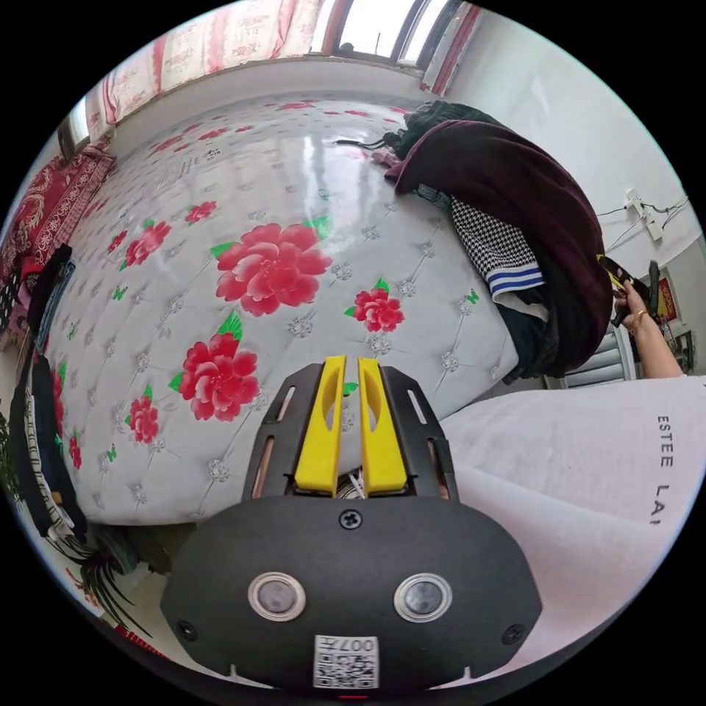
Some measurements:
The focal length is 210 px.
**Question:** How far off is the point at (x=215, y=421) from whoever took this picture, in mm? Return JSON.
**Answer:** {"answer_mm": 218}

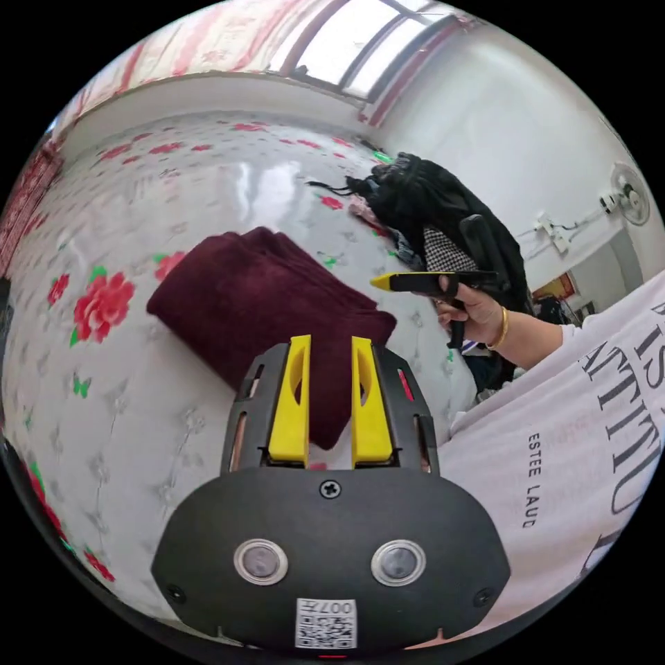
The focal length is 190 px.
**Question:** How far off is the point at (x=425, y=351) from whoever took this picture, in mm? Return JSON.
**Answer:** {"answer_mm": 375}

